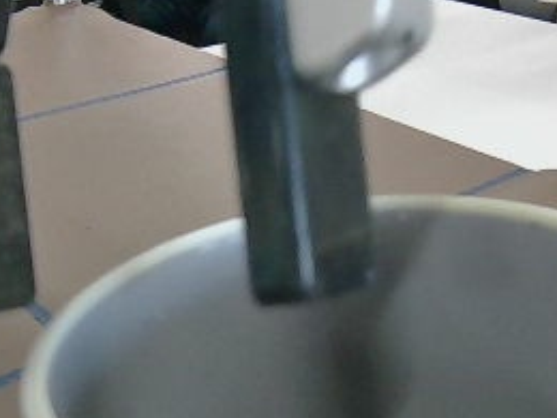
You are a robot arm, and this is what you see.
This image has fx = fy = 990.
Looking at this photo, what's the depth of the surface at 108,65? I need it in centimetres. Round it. Its depth is about 113 centimetres.
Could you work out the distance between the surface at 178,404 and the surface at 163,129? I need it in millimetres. roughly 802 millimetres
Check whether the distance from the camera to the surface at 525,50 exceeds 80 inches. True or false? False.
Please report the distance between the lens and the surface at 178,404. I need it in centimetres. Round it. Estimated at 14 centimetres.
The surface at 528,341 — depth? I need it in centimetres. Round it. It's 14 centimetres away.
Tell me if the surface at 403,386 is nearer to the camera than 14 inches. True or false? True.
